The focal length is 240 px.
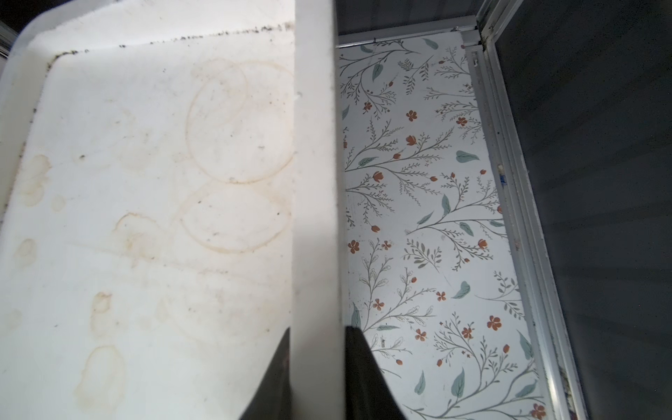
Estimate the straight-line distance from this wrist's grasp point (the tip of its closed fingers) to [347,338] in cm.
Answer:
1.7

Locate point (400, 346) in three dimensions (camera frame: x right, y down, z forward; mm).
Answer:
(97, 171, 311)

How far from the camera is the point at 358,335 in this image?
0.085 m

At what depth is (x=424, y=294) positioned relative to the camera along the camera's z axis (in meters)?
0.320

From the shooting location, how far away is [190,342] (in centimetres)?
10.3

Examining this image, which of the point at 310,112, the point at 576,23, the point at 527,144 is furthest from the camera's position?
the point at 527,144

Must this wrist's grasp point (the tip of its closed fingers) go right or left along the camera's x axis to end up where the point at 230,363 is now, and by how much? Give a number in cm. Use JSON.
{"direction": "left", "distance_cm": 4.2}

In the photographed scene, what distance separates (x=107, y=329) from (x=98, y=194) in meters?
0.064

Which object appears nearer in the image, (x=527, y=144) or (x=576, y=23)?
(x=576, y=23)

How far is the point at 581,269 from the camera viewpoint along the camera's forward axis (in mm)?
309

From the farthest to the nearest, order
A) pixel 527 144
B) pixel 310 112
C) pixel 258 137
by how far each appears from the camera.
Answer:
pixel 527 144, pixel 258 137, pixel 310 112

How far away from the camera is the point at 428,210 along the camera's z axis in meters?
0.343

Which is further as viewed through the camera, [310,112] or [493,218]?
[493,218]

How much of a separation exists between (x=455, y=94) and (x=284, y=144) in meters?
0.373

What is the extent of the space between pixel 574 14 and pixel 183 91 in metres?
0.441

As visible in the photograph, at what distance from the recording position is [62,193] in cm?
12.7

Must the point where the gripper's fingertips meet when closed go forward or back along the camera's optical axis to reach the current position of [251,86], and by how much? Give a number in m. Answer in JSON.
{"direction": "forward", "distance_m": 0.027}

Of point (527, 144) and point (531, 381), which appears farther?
point (527, 144)

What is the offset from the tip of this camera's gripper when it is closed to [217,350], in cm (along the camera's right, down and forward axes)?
(-4.8, 0.7, 0.6)

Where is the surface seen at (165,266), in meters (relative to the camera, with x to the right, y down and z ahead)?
(-0.076, 0.026, 0.111)

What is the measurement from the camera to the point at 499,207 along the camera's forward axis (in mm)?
333

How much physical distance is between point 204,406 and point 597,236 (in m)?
0.426

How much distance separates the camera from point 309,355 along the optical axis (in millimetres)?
64

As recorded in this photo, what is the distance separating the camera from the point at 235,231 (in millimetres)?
110

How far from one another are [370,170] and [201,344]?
1.012 ft

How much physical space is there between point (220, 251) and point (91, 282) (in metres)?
0.067

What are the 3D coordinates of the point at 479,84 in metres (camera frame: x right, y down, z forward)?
(0.256, -0.192, 0.395)
